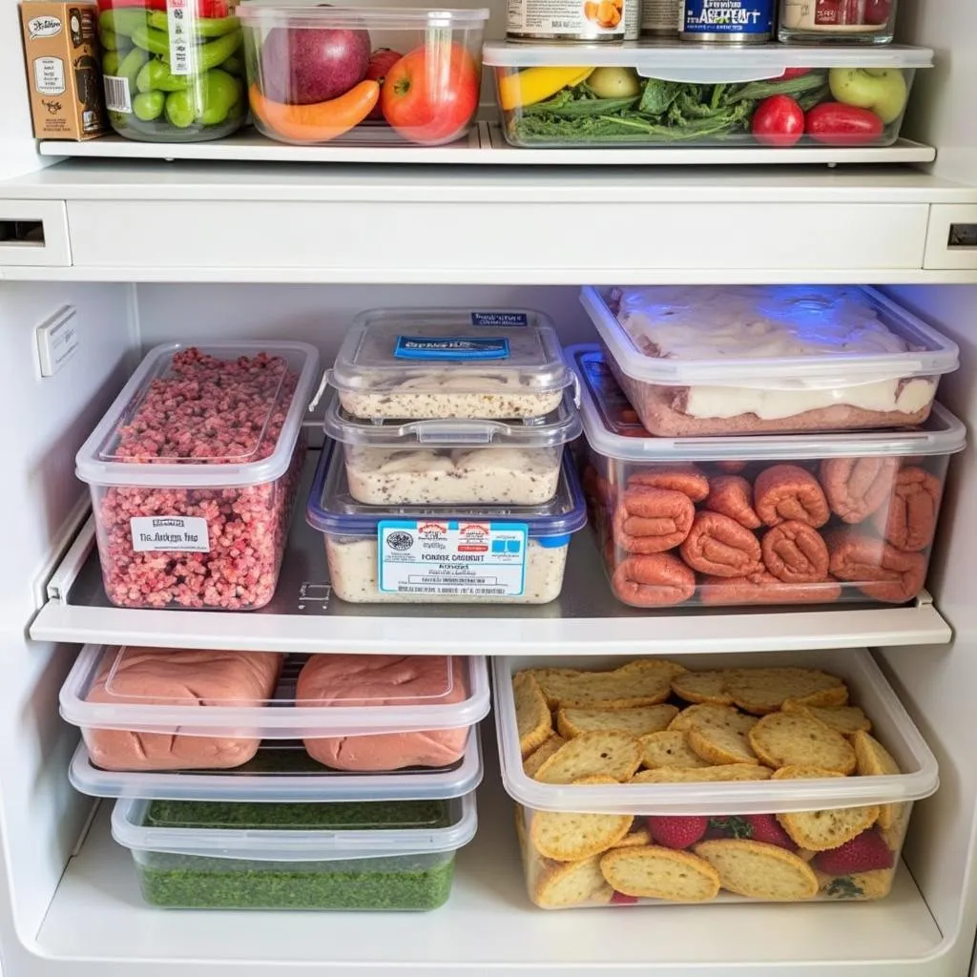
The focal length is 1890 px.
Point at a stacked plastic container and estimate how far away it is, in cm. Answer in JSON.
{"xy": [283, 774], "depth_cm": 120.6}
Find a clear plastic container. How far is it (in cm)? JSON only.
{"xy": [702, 94], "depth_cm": 113.4}
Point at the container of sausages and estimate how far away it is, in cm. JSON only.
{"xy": [758, 506], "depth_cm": 118.2}
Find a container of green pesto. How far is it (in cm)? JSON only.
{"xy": [294, 852], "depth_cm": 120.7}
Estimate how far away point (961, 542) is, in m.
1.180
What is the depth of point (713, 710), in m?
1.284
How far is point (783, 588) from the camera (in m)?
1.202
